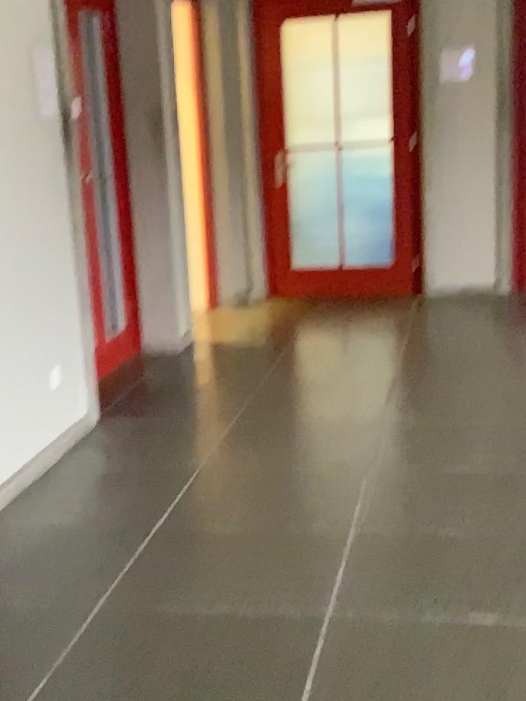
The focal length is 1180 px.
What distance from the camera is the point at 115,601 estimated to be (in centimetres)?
352

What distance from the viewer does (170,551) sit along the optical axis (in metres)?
3.90

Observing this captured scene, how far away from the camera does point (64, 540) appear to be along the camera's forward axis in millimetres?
4074

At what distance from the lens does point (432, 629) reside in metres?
3.25

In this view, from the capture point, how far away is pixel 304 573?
3669 mm
